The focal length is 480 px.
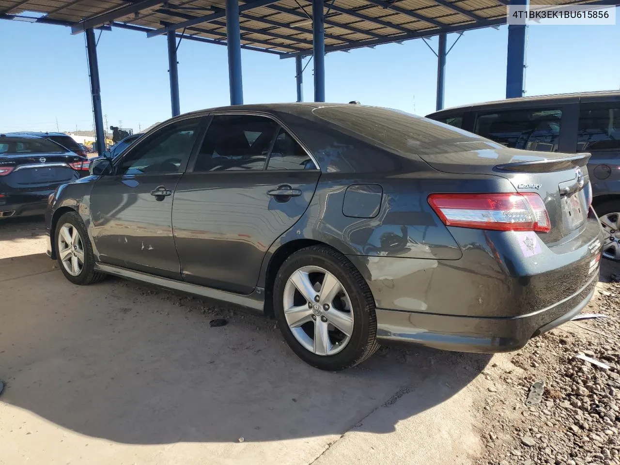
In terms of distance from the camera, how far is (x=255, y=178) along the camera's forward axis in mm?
3027

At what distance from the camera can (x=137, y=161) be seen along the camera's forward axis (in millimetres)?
3982

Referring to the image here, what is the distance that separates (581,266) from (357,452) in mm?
1521

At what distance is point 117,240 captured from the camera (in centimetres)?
398

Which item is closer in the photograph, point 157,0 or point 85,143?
point 157,0

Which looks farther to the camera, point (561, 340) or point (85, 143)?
point (85, 143)

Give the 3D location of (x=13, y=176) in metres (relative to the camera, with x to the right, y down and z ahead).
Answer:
(-4.23, -0.80, 6.83)

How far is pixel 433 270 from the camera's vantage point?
231 cm

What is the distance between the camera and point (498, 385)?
2682mm

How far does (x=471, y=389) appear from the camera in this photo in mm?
2654

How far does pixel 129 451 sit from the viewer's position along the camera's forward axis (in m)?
2.16

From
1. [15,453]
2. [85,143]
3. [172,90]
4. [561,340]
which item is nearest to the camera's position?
[15,453]

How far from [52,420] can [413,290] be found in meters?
1.93

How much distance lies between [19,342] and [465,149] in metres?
3.20

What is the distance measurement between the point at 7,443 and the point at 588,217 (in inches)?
135

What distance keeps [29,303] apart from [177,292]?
1.46m

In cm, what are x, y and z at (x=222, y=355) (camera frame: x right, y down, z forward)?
(-57, 79, 308)

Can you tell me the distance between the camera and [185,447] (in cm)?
219

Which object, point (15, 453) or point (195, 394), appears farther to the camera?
point (195, 394)

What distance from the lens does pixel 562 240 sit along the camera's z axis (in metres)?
2.49

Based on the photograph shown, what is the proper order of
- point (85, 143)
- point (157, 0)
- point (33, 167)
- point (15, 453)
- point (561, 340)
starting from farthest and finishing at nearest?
1. point (85, 143)
2. point (157, 0)
3. point (33, 167)
4. point (561, 340)
5. point (15, 453)

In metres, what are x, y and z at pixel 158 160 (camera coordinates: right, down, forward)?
(-1.21, -0.58, 3.81)

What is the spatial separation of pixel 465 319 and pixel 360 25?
58.6 ft
